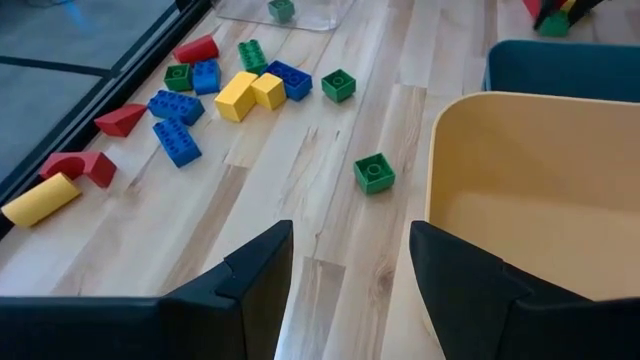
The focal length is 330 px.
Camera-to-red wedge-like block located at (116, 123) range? approx. 15.6 in
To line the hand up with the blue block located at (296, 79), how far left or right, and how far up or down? left by 1.8 in / up by 1.5 in
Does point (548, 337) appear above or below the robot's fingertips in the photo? below
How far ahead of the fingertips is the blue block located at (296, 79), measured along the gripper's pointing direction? approx. 13.5 in
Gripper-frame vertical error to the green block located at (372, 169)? down by 1.8 in
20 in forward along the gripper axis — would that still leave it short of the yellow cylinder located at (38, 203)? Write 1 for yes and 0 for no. 0
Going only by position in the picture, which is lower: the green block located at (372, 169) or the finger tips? the finger tips
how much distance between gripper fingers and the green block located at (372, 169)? approx. 9.0 in
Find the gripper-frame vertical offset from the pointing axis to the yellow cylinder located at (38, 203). down by 3.1 in
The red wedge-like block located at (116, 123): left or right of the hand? left
